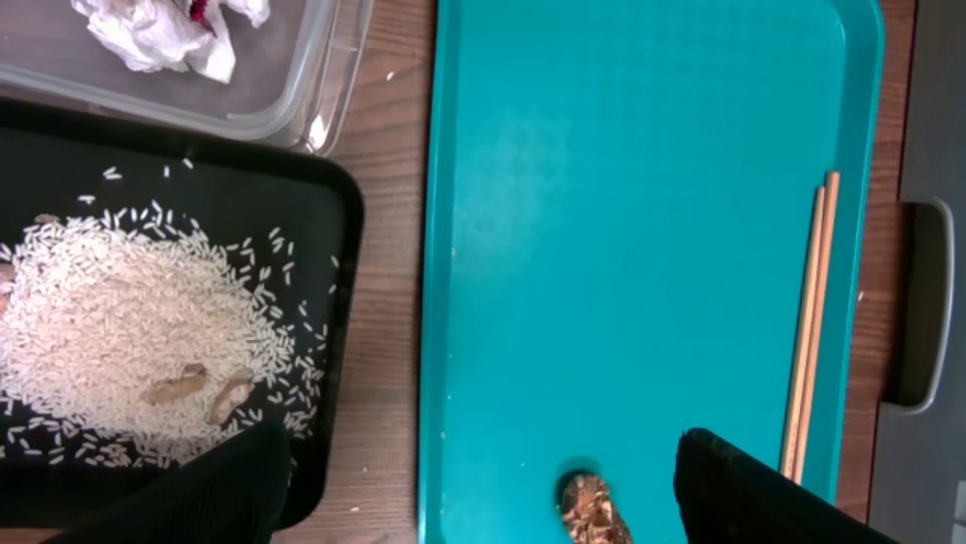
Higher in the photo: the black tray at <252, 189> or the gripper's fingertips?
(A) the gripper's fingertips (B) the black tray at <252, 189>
(B)
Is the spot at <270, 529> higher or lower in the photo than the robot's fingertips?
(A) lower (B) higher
(A)
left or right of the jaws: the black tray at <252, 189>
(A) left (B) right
(A)
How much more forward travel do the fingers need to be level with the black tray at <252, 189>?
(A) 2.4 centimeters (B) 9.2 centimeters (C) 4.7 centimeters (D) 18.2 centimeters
(D)
